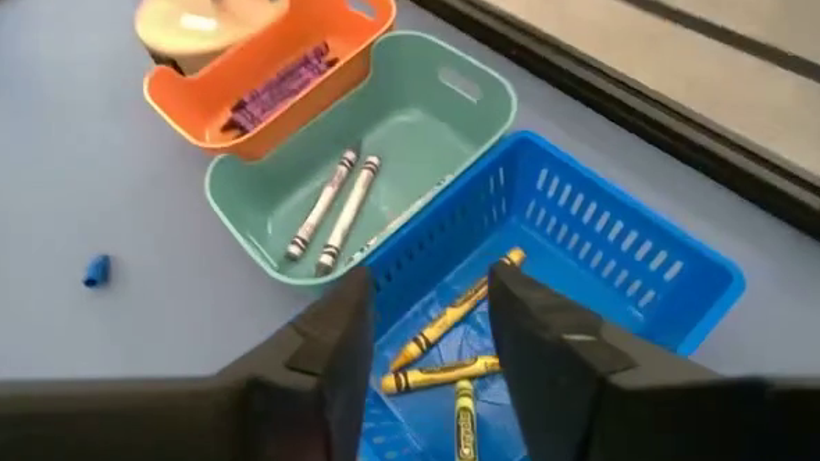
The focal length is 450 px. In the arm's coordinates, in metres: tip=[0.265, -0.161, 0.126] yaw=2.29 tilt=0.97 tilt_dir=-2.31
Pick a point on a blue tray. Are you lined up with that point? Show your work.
Blue tray: pixel (423, 408)
Going straight down, the gripper lands at: (451, 400)
Gap right in the image ~ -0.013 m
Gap up in the image ~ -0.002 m
Image right, in the arm's axes = (cos(yaw), sin(yaw)) = (cos(2.29), sin(2.29)) = (-0.659, 0.752)
Image up, in the arm's axes = (-sin(yaw), cos(yaw)) = (-0.752, -0.659)
Move = gap right * image right + gap up * image up = -0.013 * (-0.659, 0.752) + (-0.002) * (-0.752, -0.659) = (0.010, -0.008) m
Target = tip + move = (0.265, -0.161) + (0.010, -0.008) = (0.275, -0.169) m
Distance to move = sqrt(0.010**2 + (-0.008)**2) = 0.013 m
Lined up (within 0.02 m)? 0.013 < 0.02, so yes
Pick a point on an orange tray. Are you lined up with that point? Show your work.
Orange tray: pixel (277, 85)
Going straight down, the gripper lands at: (451, 400)
Gap right in the image ~ -0.110 m
Gap up in the image ~ 0.223 m
Image right, in the arm's axes = (cos(yaw), sin(yaw)) = (cos(2.29), sin(2.29)) = (-0.659, 0.752)
Image up, in the arm's axes = (-sin(yaw), cos(yaw)) = (-0.752, -0.659)
Move = gap right * image right + gap up * image up = -0.110 * (-0.659, 0.752) + 0.223 * (-0.752, -0.659) = (-0.095, -0.230) m
Target = tip + move = (0.265, -0.161) + (-0.095, -0.230) = (0.170, -0.391) m
Distance to move = sqrt((-0.095)**2 + (-0.230)**2) = 0.249 m
Lined up (within 0.02 m)? 0.249 >= 0.02, so no
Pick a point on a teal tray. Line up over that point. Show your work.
Teal tray: pixel (339, 204)
Going straight down, the gripper lands at: (451, 400)
Gap right in the image ~ -0.059 m
Gap up in the image ~ 0.117 m
Image right, in the arm's axes = (cos(yaw), sin(yaw)) = (cos(2.29), sin(2.29)) = (-0.659, 0.752)
Image up, in the arm's axes = (-sin(yaw), cos(yaw)) = (-0.752, -0.659)
Move = gap right * image right + gap up * image up = -0.059 * (-0.659, 0.752) + 0.117 * (-0.752, -0.659) = (-0.049, -0.121) m
Target = tip + move = (0.265, -0.161) + (-0.049, -0.121) = (0.216, -0.282) m
Distance to move = sqrt((-0.049)**2 + (-0.121)**2) = 0.131 m
Lined up to begin with (within 0.02 m)? 0.131 >= 0.02, so no
